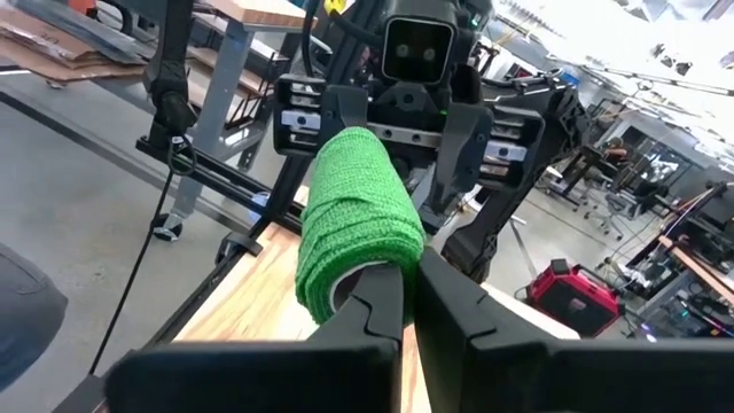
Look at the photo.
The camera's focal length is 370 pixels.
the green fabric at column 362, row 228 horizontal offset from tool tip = left by 0.011 m
